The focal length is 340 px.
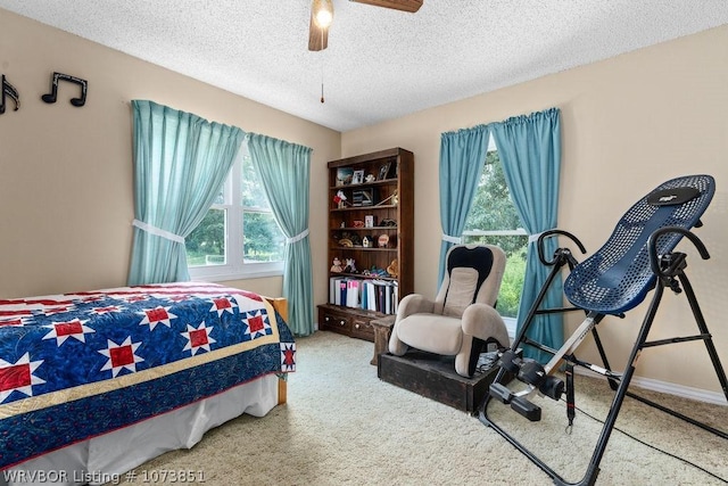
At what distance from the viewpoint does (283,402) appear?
2285 millimetres

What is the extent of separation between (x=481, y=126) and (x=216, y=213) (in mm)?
2733

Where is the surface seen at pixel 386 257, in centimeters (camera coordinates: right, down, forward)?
(26, 18, 402)

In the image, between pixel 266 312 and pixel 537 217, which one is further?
pixel 537 217

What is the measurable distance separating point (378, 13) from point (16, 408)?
104 inches

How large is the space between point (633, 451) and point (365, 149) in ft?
12.1

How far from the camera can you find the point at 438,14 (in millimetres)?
2135

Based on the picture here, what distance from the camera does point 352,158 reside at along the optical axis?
13.1ft

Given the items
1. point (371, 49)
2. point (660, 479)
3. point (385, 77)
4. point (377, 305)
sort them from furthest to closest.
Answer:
point (377, 305) → point (385, 77) → point (371, 49) → point (660, 479)

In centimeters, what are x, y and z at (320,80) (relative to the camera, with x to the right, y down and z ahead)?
(-39, -146, 303)

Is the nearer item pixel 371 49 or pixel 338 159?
pixel 371 49

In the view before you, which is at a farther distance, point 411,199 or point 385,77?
point 411,199

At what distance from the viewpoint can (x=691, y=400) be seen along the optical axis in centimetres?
233

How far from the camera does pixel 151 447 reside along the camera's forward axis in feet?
5.57

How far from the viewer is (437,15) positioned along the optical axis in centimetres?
215

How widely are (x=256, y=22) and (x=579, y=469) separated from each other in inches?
124

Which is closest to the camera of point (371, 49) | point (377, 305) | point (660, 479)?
point (660, 479)

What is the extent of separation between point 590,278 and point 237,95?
3402 millimetres

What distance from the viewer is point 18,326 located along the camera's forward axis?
55.6 inches

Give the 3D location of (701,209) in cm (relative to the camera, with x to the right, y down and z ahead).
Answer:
(166, -16, 166)

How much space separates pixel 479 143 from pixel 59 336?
3.36 m

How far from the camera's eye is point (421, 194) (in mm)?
3785

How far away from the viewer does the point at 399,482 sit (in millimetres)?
1553
